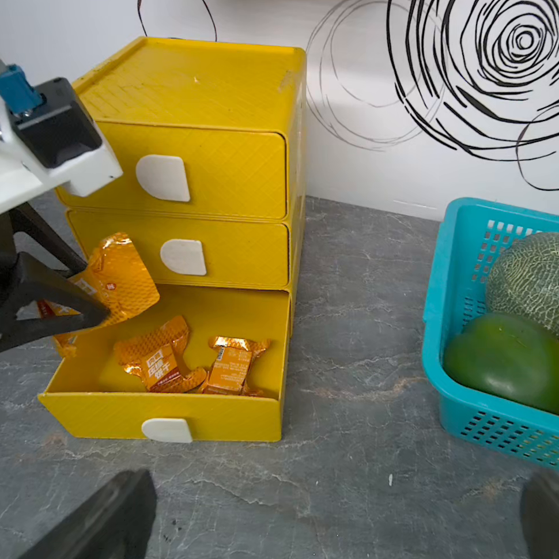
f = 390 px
Ignoring left-right and up-down, how far ahead of the fingers along the approach axis is the bottom drawer at column 214, row 417 in millimeters? Roughly is fine. -> around 169 millimetres
Ignoring left-right and up-down, how far ahead of the fingers along the approach axis is the back-up packet at column 234, row 367 in millimeters? Roughly is fine. -> around 230 millimetres
Ignoring left-right and up-down, how far ahead of the fingers along the approach axis is the chest at column 207, row 79 in millimeters? Roughly is fine. -> around 321 millimetres
Ignoring left-right and up-down, how far ahead of the fingers along the approach axis is the held packet at column 120, row 276 in millimeters? Roughly is fine. -> around 192 millimetres
Ignoring left-right and up-down, how far ahead of the fingers along the approach axis is the face-up packet at column 160, row 363 in millimeters? Roughly is fine. -> around 227 millimetres
How far should you strafe to line up with the face-up packet at column 160, row 363 in millimeters? Roughly is fine. -> 170 millimetres left
The bottom drawer at column 214, row 417 — left of the gripper or not? Answer yes or no. -> yes
